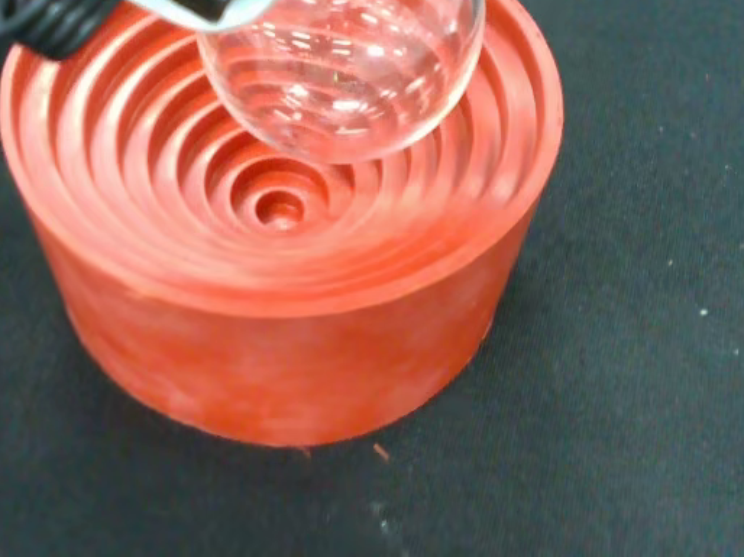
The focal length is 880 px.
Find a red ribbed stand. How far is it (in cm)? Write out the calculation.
Position in the image: (275, 300)
Edges: (41, 239), (538, 200)
Size in pixels = √((538 − 41)² + (239 − 200)²) = 499 px
True size ≈ 7.7 cm
Distance = focal length × true size ÷ size in pixels = 880 × 7.7 ÷ 499 = 13.6 cm
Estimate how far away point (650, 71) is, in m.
0.220
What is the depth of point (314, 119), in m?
0.136
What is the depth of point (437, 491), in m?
0.158
